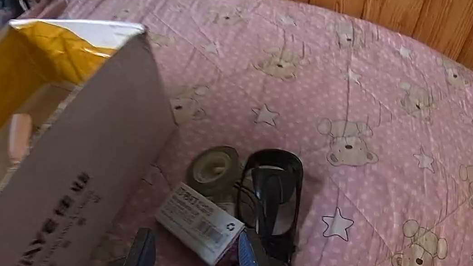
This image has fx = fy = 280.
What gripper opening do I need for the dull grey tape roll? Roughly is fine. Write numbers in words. five centimetres
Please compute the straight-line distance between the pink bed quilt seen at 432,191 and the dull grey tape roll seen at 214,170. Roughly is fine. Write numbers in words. twenty-two centimetres
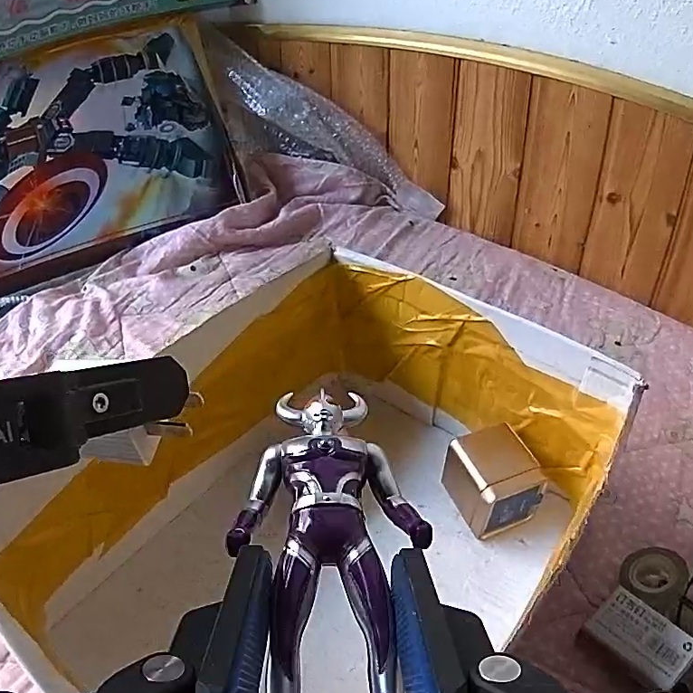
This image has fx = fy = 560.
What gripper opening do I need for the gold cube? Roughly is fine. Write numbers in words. six centimetres
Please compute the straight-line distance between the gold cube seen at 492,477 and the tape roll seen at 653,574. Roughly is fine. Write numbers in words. thirteen centimetres
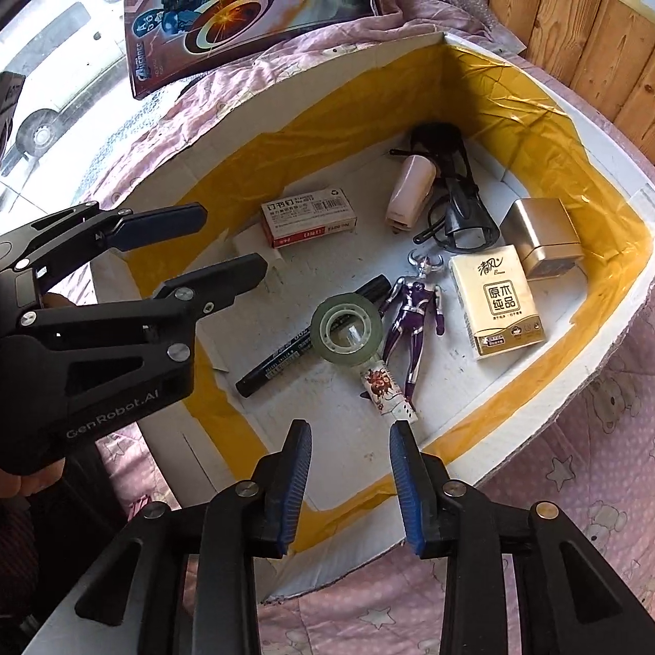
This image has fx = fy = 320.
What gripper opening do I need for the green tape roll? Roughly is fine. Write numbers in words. five centimetres
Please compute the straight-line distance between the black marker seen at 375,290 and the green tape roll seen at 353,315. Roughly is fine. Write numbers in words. three centimetres
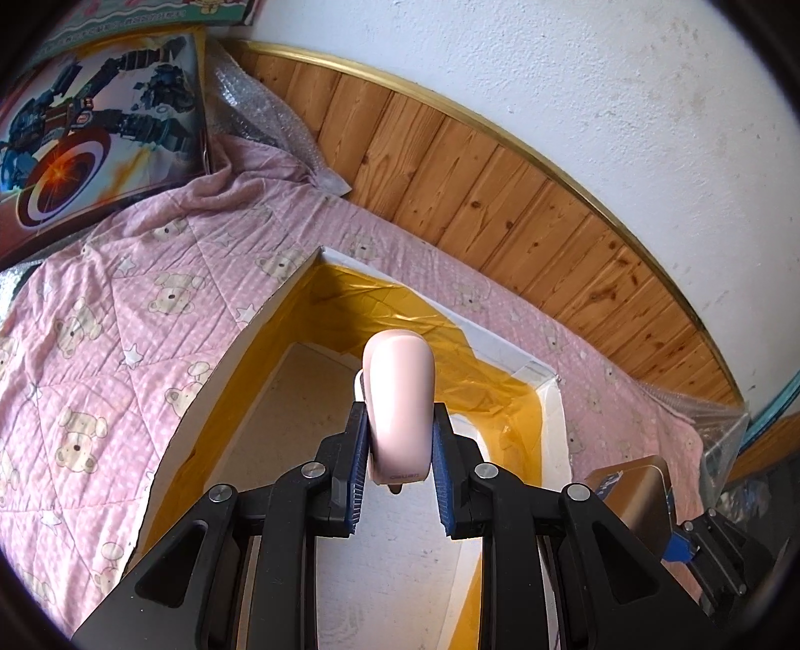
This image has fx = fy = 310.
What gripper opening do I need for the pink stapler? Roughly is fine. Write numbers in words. two centimetres
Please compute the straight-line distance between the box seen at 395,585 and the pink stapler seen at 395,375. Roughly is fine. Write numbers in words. twenty-one centimetres
